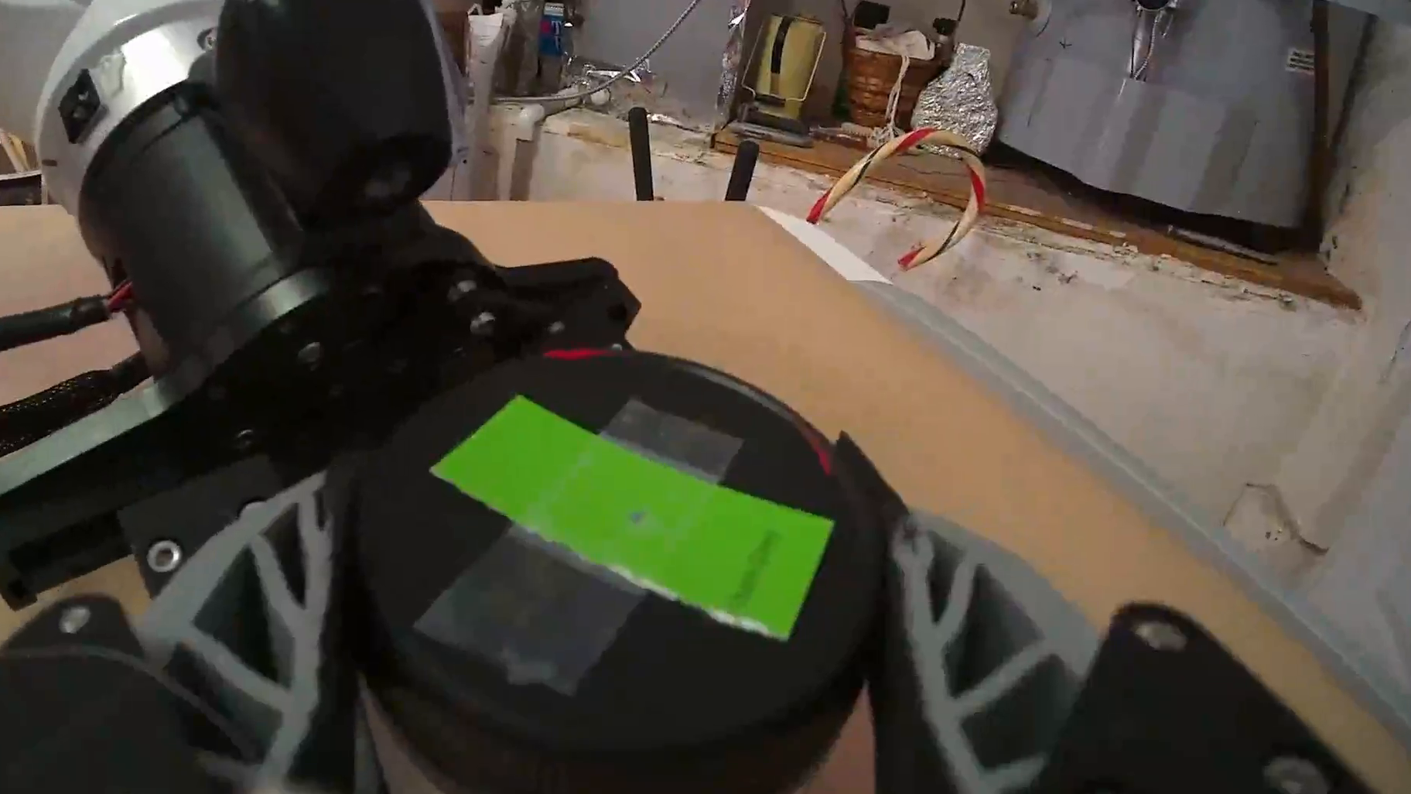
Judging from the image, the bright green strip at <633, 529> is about 2.0 in long.
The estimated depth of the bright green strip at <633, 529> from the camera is 3.7 in.
